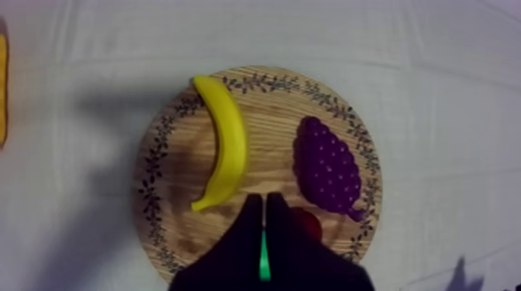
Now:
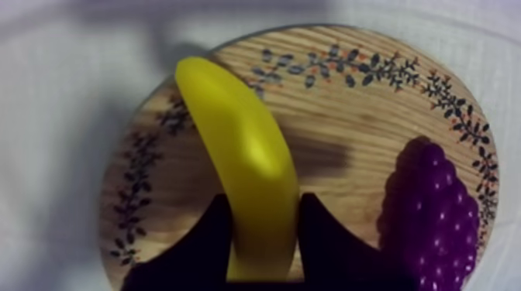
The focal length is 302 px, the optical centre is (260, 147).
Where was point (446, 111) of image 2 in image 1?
[319, 101]
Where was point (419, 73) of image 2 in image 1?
[299, 83]
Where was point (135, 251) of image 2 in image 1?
[153, 188]
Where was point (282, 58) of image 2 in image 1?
[231, 80]
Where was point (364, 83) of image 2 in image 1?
[270, 90]
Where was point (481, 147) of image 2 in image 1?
[350, 121]
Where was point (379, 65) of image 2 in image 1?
[277, 81]
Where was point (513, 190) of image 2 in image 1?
[397, 156]
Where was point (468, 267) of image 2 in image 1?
[354, 183]
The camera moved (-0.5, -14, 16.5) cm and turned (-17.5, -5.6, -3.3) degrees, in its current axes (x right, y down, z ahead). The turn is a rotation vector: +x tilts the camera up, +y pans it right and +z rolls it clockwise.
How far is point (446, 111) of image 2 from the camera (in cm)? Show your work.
Match in image 1: (319, 101)
Lens distortion: too large to triangulate
Depth by eye ≈ 17.2 cm
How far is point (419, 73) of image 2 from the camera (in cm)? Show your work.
Match in image 1: (299, 83)
Lens distortion: too large to triangulate
Depth by eye ≈ 16.4 cm
